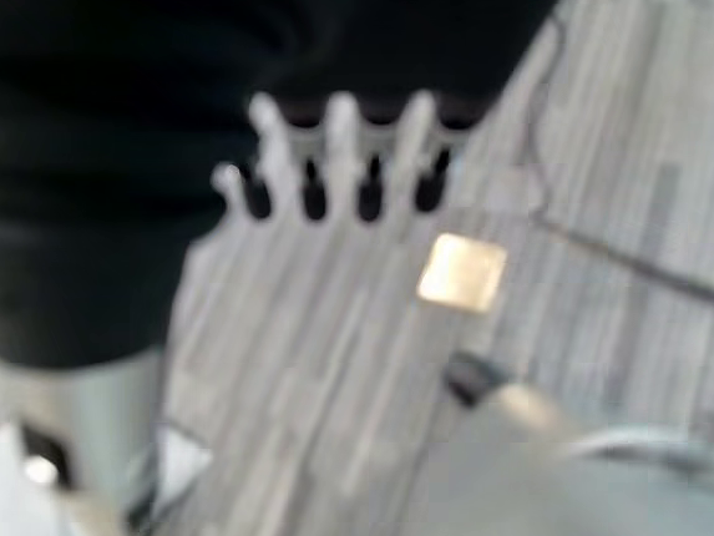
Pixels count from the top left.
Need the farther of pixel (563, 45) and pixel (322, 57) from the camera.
pixel (563, 45)
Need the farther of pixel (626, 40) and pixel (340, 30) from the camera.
pixel (626, 40)
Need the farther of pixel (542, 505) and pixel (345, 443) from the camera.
pixel (345, 443)
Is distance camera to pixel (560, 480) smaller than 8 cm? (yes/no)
no
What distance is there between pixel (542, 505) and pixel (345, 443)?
45.5 cm
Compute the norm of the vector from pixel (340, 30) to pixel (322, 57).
1.1 cm
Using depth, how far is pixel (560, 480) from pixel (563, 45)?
69.1 cm
